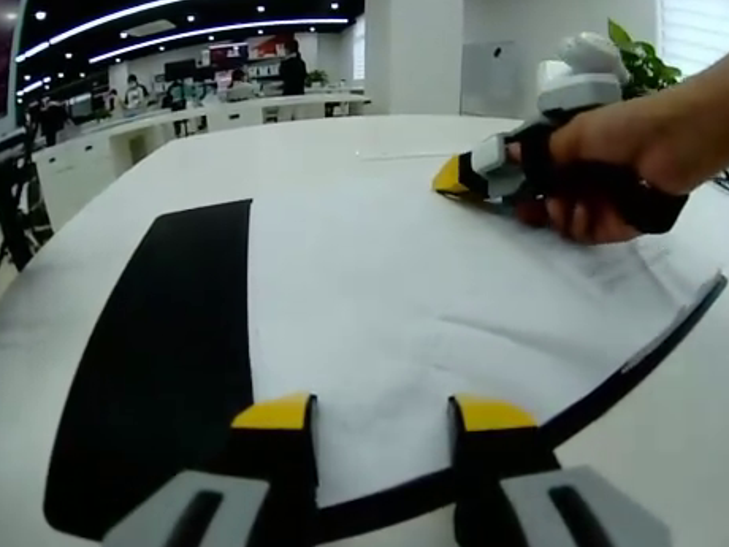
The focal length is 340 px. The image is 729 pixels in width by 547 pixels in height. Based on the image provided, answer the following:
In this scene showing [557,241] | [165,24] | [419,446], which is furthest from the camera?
[165,24]

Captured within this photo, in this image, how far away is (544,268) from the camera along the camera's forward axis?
192 mm

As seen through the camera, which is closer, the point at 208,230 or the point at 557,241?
the point at 557,241

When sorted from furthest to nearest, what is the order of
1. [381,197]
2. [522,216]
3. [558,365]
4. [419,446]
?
[381,197] > [522,216] > [558,365] > [419,446]

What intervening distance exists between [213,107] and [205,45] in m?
4.914

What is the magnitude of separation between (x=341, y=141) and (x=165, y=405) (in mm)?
563

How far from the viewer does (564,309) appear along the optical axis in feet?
0.513

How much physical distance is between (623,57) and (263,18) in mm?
6697

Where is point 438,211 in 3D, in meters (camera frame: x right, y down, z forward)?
(0.062, -0.052, 0.274)

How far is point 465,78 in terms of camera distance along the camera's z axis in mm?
3141

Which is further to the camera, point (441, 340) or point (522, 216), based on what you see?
point (522, 216)

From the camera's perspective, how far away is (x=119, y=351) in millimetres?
145

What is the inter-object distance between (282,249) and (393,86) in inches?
106.60

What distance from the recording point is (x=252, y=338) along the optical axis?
0.519 ft

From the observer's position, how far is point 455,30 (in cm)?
232.2

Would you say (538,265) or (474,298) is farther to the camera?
(538,265)

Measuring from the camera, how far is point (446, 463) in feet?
0.326

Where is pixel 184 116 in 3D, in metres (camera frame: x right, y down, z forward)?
(-1.336, -1.109, 1.983)

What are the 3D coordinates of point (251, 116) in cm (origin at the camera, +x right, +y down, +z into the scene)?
(-77.4, -103.1, 196.4)

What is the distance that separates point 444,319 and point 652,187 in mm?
143

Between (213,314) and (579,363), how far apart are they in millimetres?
190

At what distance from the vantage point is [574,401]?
11.1 cm

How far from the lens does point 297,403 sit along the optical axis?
0.343 ft
